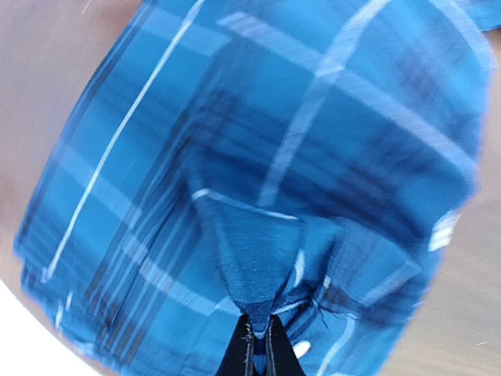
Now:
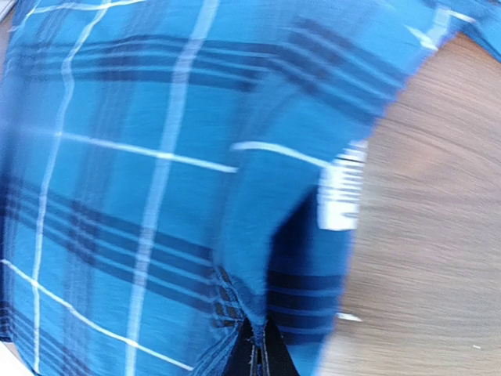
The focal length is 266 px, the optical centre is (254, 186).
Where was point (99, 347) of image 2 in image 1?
[165, 315]
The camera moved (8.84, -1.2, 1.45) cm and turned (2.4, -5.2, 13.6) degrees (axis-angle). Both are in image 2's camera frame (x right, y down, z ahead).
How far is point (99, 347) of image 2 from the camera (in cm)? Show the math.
Match in image 1: (165, 315)
Lens distortion: too large to triangulate
Depth: about 14.3 cm
